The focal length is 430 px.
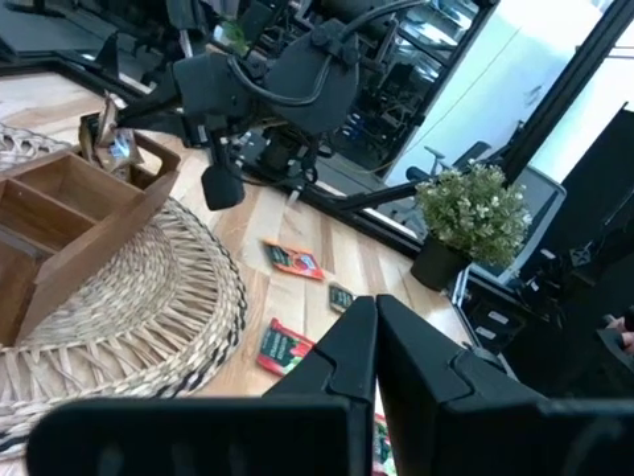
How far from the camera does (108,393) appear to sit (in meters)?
0.261

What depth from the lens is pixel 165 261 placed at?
402 mm

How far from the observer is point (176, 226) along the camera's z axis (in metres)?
0.463

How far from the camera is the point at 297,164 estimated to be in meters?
0.778

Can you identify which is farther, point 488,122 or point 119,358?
point 488,122

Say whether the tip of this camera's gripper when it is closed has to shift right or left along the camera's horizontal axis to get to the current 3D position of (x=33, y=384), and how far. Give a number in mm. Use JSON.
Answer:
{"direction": "left", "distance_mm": 172}

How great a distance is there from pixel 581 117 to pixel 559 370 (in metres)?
2.558

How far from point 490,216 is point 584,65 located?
32.7 centimetres

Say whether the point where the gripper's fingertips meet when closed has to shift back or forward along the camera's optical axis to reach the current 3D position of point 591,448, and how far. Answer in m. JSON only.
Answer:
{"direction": "back", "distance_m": 0.074}

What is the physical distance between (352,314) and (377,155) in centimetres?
443.4

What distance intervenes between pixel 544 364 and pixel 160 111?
254.1 cm

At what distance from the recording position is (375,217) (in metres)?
0.865

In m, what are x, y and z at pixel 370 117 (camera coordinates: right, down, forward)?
(0.538, -1.204, 4.257)

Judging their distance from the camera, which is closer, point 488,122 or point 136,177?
point 136,177

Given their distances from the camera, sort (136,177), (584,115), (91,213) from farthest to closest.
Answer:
(584,115)
(136,177)
(91,213)

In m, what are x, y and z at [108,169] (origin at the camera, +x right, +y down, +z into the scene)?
(-0.184, -0.061, 0.390)

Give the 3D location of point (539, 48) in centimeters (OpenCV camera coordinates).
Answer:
(209.4, -178.4, 391.5)

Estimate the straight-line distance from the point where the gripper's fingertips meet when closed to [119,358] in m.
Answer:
0.236

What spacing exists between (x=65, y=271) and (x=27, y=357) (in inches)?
2.20

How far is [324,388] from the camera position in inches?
2.44

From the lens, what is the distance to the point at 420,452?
6.7cm

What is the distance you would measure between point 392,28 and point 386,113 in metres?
4.065

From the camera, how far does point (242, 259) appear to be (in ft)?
1.593

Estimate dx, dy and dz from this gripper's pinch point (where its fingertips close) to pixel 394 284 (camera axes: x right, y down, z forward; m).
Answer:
(0.106, 0.053, 0.558)

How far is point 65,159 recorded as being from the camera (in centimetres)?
36.3

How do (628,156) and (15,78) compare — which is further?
(628,156)

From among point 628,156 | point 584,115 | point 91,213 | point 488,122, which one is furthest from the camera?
point 488,122
